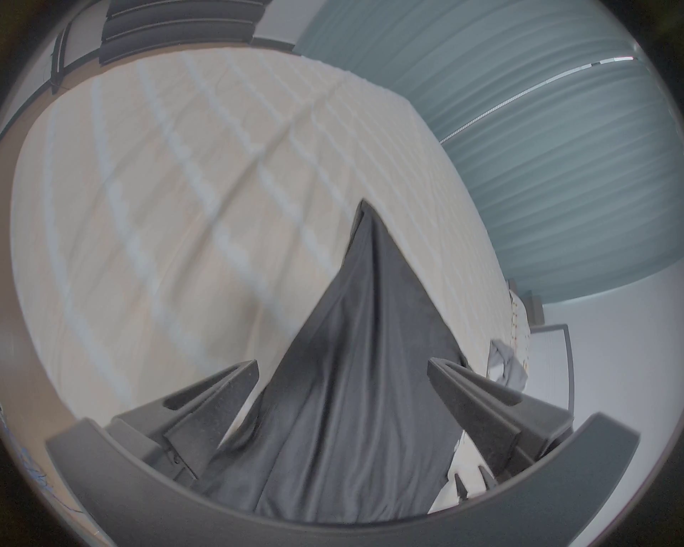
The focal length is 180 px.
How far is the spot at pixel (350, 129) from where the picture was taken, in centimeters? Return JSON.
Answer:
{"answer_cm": 29.9}
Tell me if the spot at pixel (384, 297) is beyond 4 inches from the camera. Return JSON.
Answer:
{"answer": true}
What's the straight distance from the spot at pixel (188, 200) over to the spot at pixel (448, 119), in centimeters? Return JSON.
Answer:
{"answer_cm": 151.1}
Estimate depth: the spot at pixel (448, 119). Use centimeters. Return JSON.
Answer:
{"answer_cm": 90.4}
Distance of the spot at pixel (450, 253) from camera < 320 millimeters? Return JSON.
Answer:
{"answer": false}
